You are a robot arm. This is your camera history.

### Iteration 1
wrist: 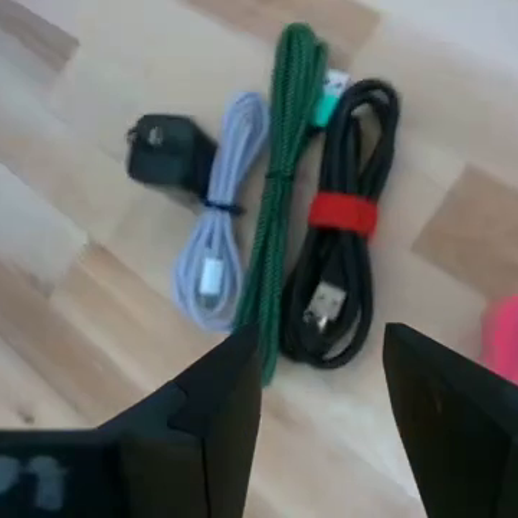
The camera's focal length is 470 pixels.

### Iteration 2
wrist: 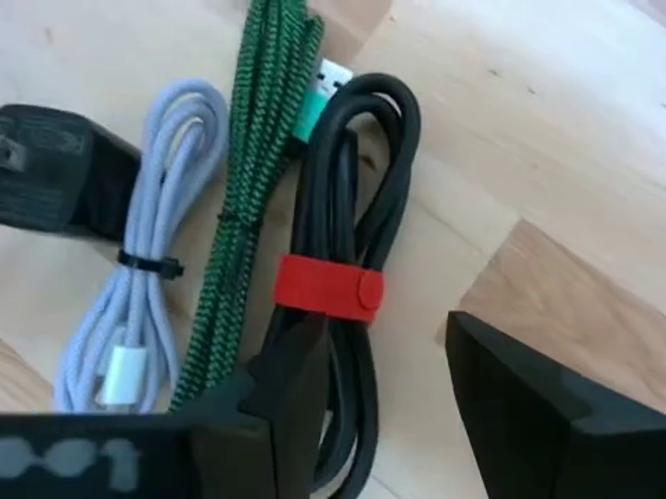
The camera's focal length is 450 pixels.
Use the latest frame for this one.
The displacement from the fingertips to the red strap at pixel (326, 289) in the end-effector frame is 16 millimeters left, 7 millimeters up and 11 millimeters forward.
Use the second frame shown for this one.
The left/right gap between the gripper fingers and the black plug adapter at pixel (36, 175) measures 91 millimeters left.
